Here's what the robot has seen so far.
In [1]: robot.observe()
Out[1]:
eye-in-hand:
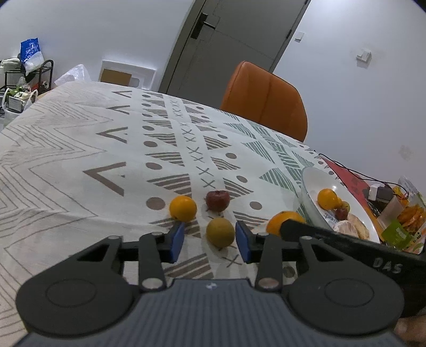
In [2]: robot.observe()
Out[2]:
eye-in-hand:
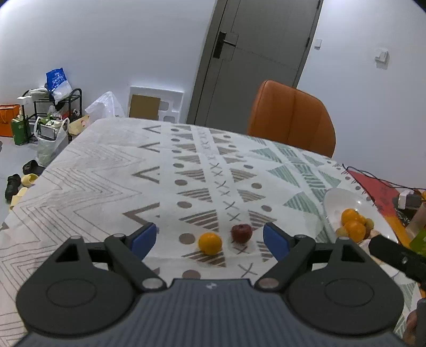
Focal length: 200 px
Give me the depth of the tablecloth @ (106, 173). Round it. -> Its depth is about 26 centimetres.
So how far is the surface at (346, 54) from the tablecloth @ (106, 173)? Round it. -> My estimate is 154 centimetres.
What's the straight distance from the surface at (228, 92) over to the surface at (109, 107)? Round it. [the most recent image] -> Somewhere around 98 centimetres.
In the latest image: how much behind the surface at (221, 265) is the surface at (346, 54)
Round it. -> The surface at (346, 54) sits 74 centimetres further back.
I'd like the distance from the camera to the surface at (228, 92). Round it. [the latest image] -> The surface at (228, 92) sits about 156 centimetres away.
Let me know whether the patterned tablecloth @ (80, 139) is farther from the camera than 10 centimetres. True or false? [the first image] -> True
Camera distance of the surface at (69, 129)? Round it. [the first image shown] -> Roughly 20 centimetres.
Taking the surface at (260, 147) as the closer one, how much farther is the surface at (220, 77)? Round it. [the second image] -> 101 centimetres more distance.
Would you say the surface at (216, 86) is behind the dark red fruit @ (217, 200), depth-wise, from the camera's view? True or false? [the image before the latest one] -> True
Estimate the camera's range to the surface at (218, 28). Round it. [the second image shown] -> It's about 122 centimetres away.
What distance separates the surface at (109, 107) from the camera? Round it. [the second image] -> Somewhere near 129 centimetres.
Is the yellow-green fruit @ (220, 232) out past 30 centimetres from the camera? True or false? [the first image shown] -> False
